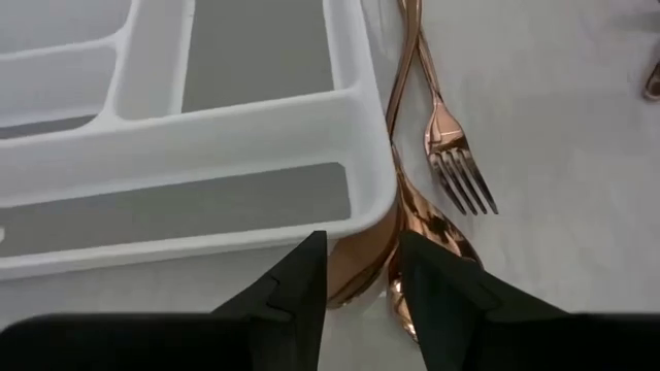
**Question:** How far is the fork at (x=450, y=158) laterally from where the fingertips are (millimeters)? Positive means left.
**Answer:** -51

**Question:** The fork at (x=450, y=158): how far in front of the fingers, along the direction the hand points (millimeters)?
**Answer:** 71

